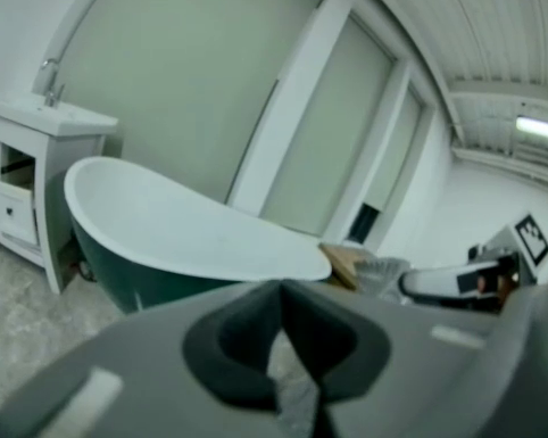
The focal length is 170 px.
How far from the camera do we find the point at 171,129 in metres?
0.874

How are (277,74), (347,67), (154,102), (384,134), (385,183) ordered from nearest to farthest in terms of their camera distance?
(154,102) < (277,74) < (347,67) < (384,134) < (385,183)

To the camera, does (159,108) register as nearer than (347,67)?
Yes

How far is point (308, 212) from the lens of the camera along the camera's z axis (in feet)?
4.877

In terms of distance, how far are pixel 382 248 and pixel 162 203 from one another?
229.7cm

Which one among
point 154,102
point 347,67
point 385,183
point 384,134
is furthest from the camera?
point 385,183

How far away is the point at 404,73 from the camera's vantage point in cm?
106.5

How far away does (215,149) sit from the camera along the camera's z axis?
3.386ft

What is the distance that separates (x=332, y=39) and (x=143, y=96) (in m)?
1.337

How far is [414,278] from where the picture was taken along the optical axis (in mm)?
135

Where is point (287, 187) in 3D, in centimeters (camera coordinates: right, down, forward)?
(10.1, -24.6, 130.6)

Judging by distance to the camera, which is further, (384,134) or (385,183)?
(385,183)

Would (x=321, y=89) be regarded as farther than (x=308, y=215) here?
No

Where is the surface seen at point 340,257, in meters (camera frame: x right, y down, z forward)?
(0.426, 0.257, 1.066)

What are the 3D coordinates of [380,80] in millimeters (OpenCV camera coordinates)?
(1050, -1330, 1179)

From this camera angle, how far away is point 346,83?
1.094 metres

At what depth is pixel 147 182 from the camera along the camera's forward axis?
75.6cm

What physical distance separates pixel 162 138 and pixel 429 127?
2.764 metres

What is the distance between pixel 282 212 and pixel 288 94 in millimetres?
867

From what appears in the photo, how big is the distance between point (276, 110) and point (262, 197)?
0.573 m

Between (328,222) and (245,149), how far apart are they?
103.0 centimetres

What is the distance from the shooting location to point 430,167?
1.765 metres

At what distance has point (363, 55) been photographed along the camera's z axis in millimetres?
1016
